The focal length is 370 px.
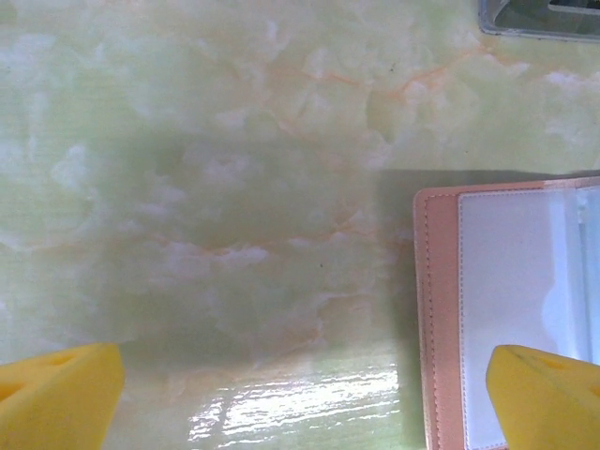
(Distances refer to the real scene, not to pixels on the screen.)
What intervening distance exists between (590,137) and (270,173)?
0.140 meters

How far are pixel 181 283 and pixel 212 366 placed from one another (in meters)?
0.031

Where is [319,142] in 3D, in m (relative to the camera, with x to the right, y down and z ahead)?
(0.007, -0.031, 0.137)

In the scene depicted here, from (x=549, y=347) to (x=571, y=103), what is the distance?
0.337 feet

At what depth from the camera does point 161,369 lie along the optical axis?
12.6cm

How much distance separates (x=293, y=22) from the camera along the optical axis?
5.33 inches

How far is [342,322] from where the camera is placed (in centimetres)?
13.8

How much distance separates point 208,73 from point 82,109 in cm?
4.4

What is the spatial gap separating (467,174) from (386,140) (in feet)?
0.120

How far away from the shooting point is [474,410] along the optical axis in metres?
0.136

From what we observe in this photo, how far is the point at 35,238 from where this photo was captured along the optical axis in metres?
0.119

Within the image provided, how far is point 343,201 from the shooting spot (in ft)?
0.453

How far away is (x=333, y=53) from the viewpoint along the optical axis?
13.8 cm

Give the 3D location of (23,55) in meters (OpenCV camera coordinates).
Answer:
(-0.090, -0.055, 0.119)

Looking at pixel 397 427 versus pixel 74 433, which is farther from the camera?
pixel 397 427

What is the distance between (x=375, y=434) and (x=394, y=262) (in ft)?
0.216

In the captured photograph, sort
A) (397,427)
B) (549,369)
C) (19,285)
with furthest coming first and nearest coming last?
1. (397,427)
2. (19,285)
3. (549,369)

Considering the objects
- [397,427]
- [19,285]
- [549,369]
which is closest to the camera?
[549,369]

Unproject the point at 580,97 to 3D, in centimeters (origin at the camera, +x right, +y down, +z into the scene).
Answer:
(12.1, -5.5, 15.8)

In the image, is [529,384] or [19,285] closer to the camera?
[529,384]

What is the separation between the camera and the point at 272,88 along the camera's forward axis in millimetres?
134

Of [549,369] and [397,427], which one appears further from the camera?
[397,427]

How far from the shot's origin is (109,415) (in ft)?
0.289
